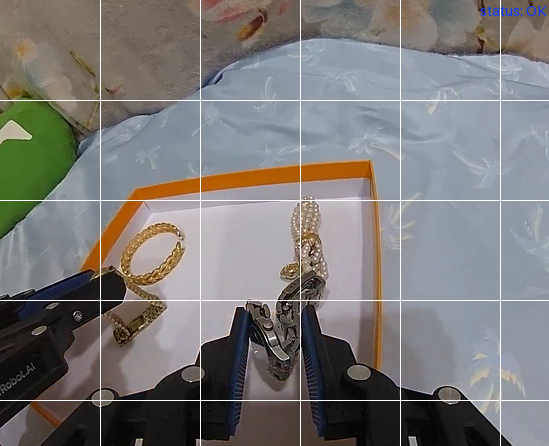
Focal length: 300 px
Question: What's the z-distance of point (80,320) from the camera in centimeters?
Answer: 11.3

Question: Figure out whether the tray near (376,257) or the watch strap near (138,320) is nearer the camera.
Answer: tray

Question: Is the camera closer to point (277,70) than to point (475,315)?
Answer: No.

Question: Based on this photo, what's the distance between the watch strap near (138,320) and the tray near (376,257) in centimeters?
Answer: 15.5

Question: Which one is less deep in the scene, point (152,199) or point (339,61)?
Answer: point (152,199)

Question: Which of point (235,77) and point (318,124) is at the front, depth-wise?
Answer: point (318,124)

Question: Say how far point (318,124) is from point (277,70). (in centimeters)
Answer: 10.6

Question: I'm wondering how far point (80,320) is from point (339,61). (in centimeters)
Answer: 33.5

